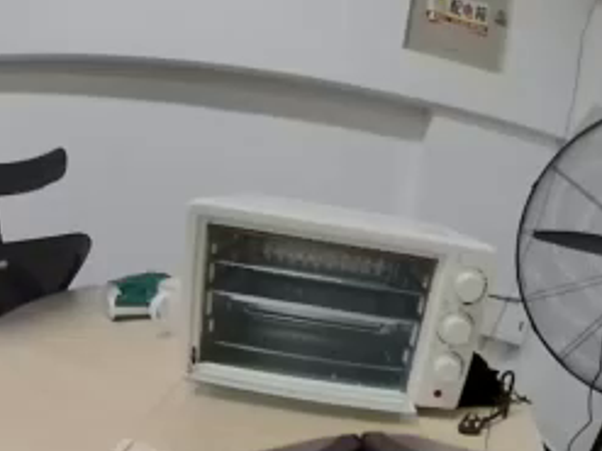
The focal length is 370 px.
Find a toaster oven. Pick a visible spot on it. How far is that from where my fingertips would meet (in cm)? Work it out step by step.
Where the fingertips would meet: pixel (373, 429), depth ≈ 11.0 cm
Toaster oven: pixel (330, 303), depth ≈ 53.4 cm
Forward = object depth - fingertip depth = 53.4 - 11.0 = 42.4 cm
Right of the fingertips ≈ -3.5 cm
Down from the fingertips ≈ 1.0 cm
Straight-line distance = √(forward² + right² + down²) = √(42.4² + (-3.5)² + 1.0²) = 42.6 cm
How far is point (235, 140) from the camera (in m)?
1.47
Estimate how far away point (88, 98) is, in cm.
135.9
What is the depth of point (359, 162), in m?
1.53
